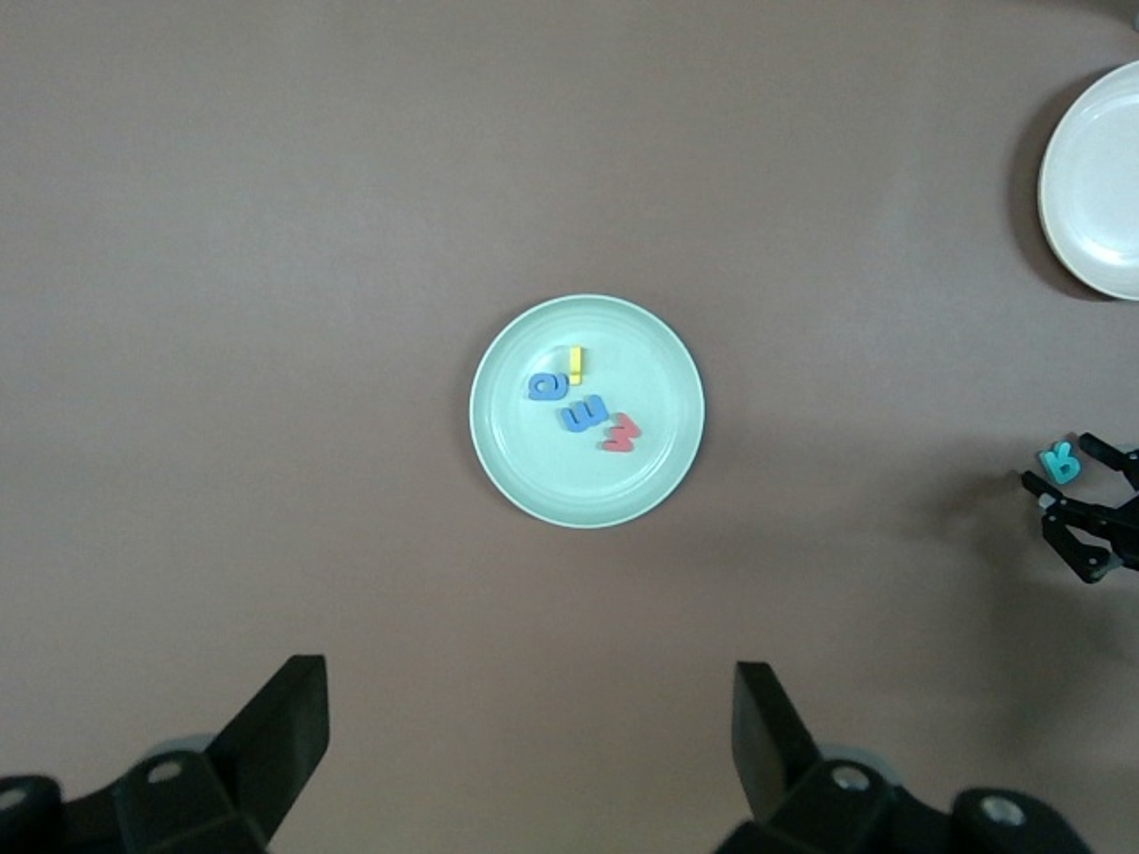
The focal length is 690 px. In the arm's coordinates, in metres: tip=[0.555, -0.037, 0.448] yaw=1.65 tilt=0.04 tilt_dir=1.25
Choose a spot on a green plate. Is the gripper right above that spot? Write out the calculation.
Green plate: at (508, 454)
Spot straight below the gripper: (545, 453)
Offset right in the picture: about -0.033 m
Offset up in the picture: about 0.001 m
Picture right, in the arm's axes = (cos(yaw), sin(yaw)) = (cos(1.65), sin(1.65)) = (-0.079, 0.997)
Picture up, in the arm's axes = (-sin(yaw), cos(yaw)) = (-0.997, -0.079)
Move = offset right * picture right + offset up * picture up = -0.033 * (-0.079, 0.997) + 0.001 * (-0.997, -0.079) = (0.002, -0.033) m
Goal = tip + move = (0.555, -0.037) + (0.002, -0.033) = (0.557, -0.070) m
Distance to move = sqrt(0.002^2 + (-0.033)^2) = 0.033 m
Lined up (within 0.02 m)? 0.033 >= 0.02, so no
